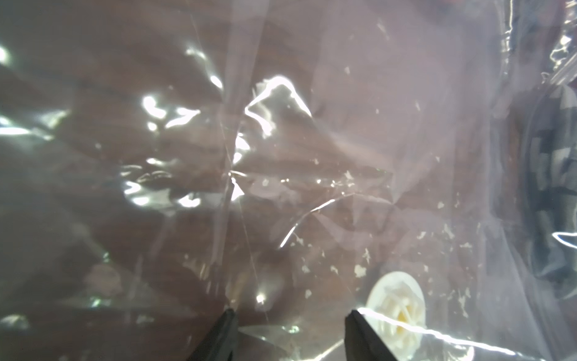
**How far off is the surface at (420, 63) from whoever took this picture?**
The distance between the lens and the surface at (420, 63) is 17.0 centimetres.

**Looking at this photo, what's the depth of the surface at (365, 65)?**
The camera is separated from the surface at (365, 65) by 14.5 centimetres.

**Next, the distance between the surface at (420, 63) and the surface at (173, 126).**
The surface at (420, 63) and the surface at (173, 126) are 18.6 centimetres apart.

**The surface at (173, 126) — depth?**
Along the camera's viewing axis, the surface at (173, 126) is 9.2 centimetres out.

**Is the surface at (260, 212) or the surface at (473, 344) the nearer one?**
Of the surface at (260, 212) and the surface at (473, 344), the shallower in depth is the surface at (260, 212).

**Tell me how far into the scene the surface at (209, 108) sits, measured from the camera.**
In camera coordinates, the surface at (209, 108) has a depth of 9.9 centimetres.

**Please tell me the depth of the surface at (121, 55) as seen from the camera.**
Seen from the camera, the surface at (121, 55) lies at a depth of 8.7 centimetres.

